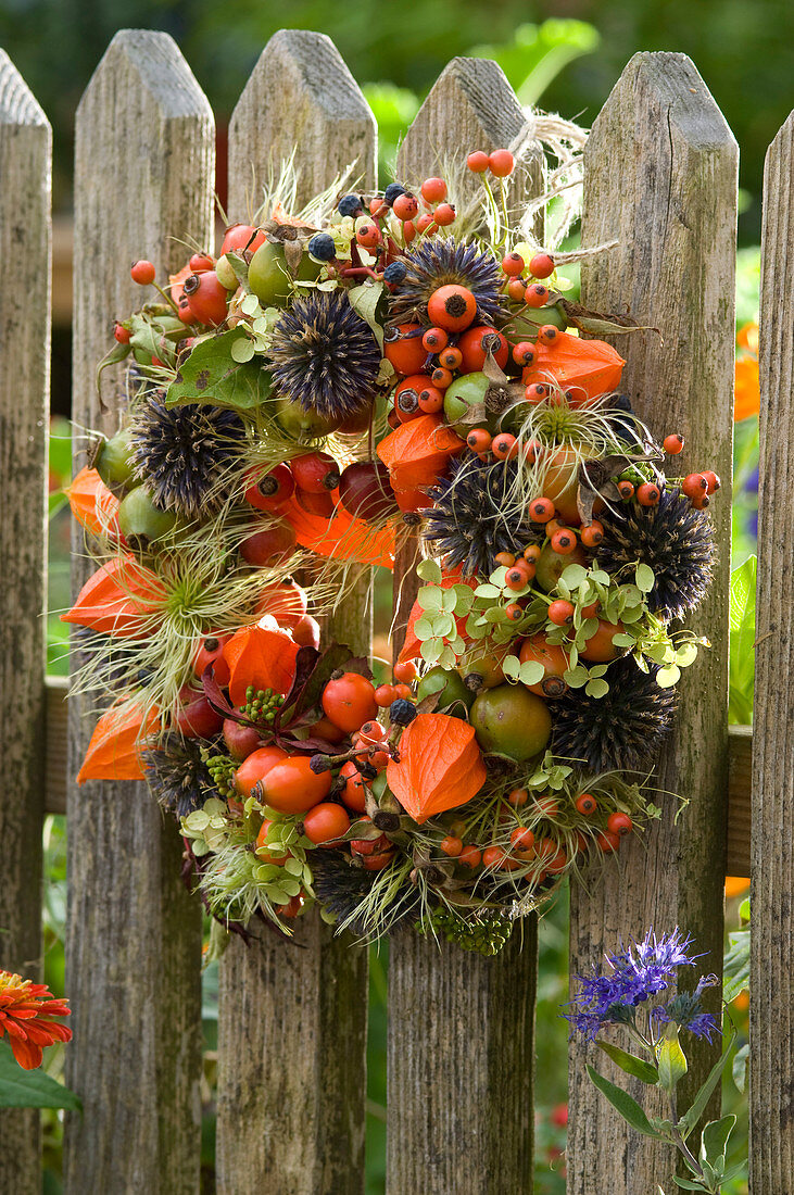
1. Is the separation between the globe thistle seed head located at (663,550) and the camera under 51 cm? (yes/no)
no
2. Work out how far the point at (167,997) is from the camera's viewpoint. Use a full sentence.
The point at (167,997) is at a depth of 89.2 cm.
3. Tell me the distance from the viewpoint to the point at (468,381). Use a full sentence.
The camera is separated from the point at (468,381) by 68.8 cm.
4. Give me the range from the camera to the autumn wreath. Use a full sentence.
Relative to the camera, the autumn wreath sits at a depth of 74.4 cm.
5. What's the depth of the blue flower located at (634,984) in this frame? Use a full sentence.
The camera is separated from the blue flower located at (634,984) by 64.1 cm.
6. Could you tell me how far apart the green leaf located at (218,377) and the blue flower located at (634,984) really are? Use a full sentence.
From the green leaf located at (218,377) to the blue flower located at (634,984) it is 30.0 cm.
